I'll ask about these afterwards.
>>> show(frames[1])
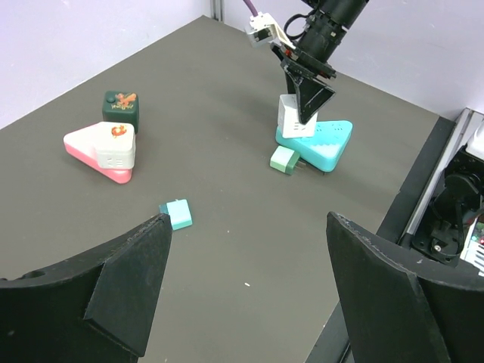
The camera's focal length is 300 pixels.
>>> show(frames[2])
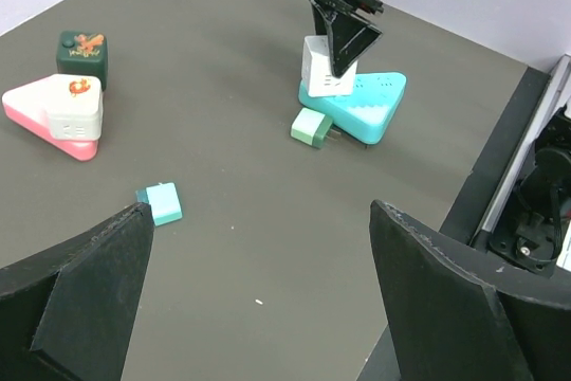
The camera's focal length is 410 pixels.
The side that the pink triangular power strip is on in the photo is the left.
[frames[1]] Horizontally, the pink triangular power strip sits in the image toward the left.
